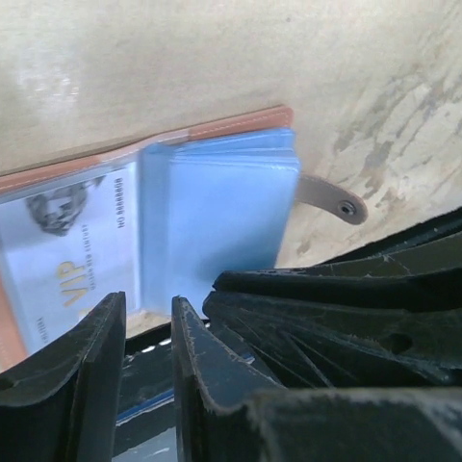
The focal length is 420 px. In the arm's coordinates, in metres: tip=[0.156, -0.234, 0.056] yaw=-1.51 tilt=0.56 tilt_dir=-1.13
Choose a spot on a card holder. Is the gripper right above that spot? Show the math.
Card holder: at (57, 226)
Going straight down, the gripper lands at: (99, 238)
Error right in the image ≈ -0.017 m
Error up in the image ≈ 0.013 m
Image right, in the arm's axes = (cos(yaw), sin(yaw)) = (cos(-1.51), sin(-1.51)) = (0.061, -0.998)
Image up, in the arm's axes = (-sin(yaw), cos(yaw)) = (0.998, 0.061)
Move = error right · image right + error up · image up = -0.017 · (0.061, -0.998) + 0.013 · (0.998, 0.061) = (0.012, 0.018) m
Goal = tip + move = (0.156, -0.234) + (0.012, 0.018) = (0.168, -0.216) m
Distance to move = √(0.012² + 0.018²) = 0.022 m
Lined up (within 0.02 m)? 0.022 ≥ 0.02, so no
